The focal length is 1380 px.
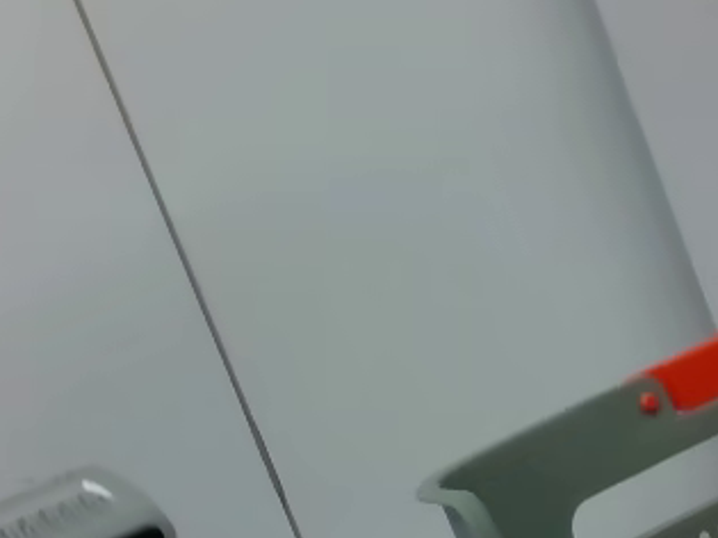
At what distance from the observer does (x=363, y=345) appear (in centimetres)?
93.0

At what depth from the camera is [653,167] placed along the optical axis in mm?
999

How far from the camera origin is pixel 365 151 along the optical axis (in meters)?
0.939

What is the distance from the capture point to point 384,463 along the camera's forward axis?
92.8 centimetres

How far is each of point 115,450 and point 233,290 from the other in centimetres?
12.9

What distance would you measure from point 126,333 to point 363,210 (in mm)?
181

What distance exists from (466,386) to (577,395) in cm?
8.4

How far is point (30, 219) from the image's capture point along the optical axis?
865 millimetres

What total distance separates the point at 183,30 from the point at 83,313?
19.4 cm

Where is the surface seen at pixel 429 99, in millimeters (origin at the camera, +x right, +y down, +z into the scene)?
(48, -115, 956)

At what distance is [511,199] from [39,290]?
0.330m

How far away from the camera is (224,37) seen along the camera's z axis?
0.915 meters

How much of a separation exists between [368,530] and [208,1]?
364 millimetres

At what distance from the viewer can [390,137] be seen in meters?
0.946

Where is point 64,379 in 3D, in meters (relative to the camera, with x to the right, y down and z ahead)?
(-0.185, 0.069, 0.864)

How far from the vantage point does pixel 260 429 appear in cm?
90.4

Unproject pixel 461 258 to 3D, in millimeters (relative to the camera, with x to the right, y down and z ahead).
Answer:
(71, -7, 956)

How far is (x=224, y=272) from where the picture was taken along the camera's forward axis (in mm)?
904
